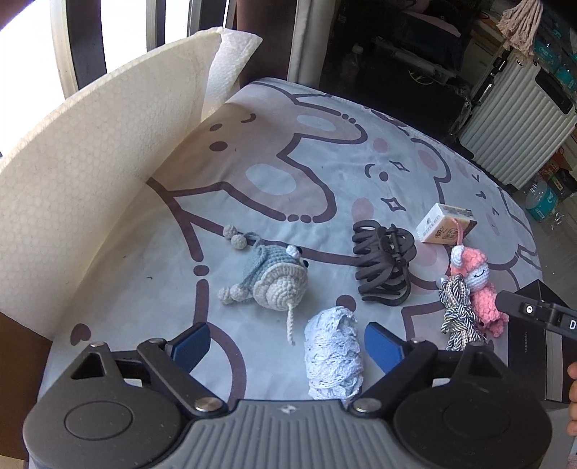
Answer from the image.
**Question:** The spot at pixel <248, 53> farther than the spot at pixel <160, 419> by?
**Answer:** about 252mm

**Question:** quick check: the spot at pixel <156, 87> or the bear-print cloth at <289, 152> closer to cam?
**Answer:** the spot at pixel <156, 87>

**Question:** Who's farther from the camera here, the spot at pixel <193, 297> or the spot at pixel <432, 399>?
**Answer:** the spot at pixel <193, 297>

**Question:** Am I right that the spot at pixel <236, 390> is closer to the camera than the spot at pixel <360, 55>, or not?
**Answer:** yes

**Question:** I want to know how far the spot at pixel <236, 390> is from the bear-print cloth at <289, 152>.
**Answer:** about 304mm

